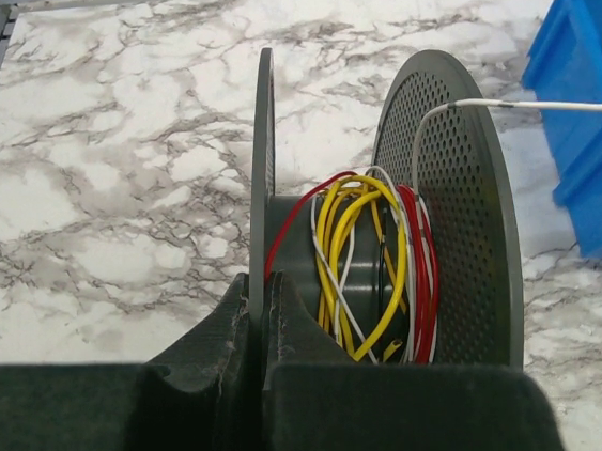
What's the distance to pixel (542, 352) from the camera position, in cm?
38.0 cm.
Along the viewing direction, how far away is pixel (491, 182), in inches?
5.1 in.
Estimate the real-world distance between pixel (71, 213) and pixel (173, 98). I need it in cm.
16.7 cm.
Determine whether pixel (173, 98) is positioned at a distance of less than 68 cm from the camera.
Yes.
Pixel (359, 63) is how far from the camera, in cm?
51.7 cm.
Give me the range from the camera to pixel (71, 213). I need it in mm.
466 mm.
